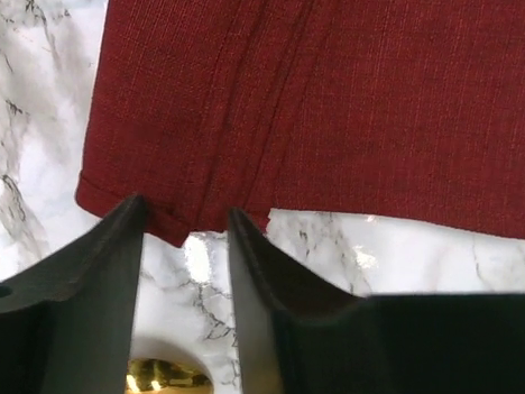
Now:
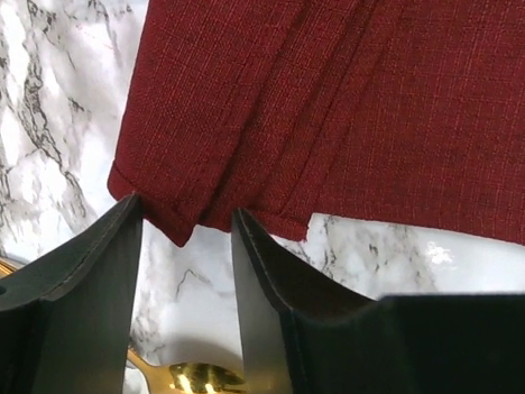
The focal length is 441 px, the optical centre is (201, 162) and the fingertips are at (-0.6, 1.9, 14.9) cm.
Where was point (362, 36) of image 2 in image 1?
[300, 41]
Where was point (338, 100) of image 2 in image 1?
[283, 99]
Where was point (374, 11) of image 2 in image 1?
[308, 19]
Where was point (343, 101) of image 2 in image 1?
[288, 100]
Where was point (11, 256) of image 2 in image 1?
out of view
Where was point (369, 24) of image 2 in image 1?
[305, 30]
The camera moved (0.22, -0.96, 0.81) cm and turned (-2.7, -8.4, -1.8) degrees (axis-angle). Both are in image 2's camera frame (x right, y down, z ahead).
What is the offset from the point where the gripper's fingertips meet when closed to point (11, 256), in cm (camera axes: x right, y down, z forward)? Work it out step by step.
In image 1: out of view, so can't triangulate
Depth ≈ 20.5 cm
Right of the camera = (x − centre x) × depth / focal length = (11 − 201) × 20.5 / 441 = -8.8 cm
Down from the camera = (y − centre y) × depth / focal length = (256 − 162) × 20.5 / 441 = 4.4 cm
From the fingertips = (right, down, depth) − fingertips = (-8.8, 4.4, 20.5) − (-0.6, 1.9, 14.9) = (-8.2, 2.5, 5.6) cm
Between the fingers? no
